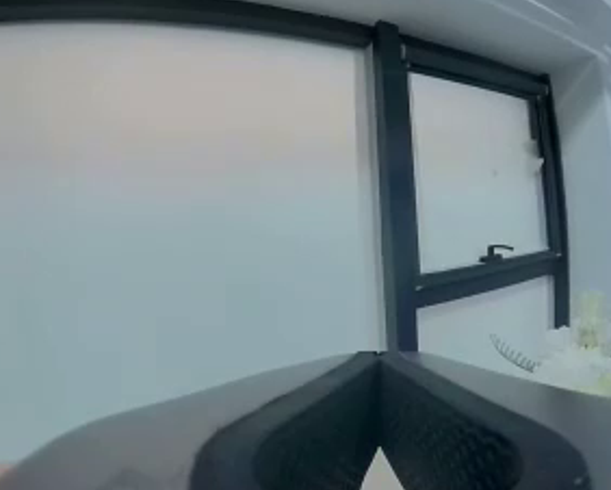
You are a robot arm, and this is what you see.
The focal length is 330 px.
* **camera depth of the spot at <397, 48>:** 90 centimetres
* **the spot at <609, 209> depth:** 97 centimetres
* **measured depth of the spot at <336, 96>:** 94 centimetres
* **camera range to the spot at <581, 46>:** 84 centimetres
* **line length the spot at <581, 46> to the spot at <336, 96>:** 102 centimetres
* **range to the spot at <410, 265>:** 95 centimetres
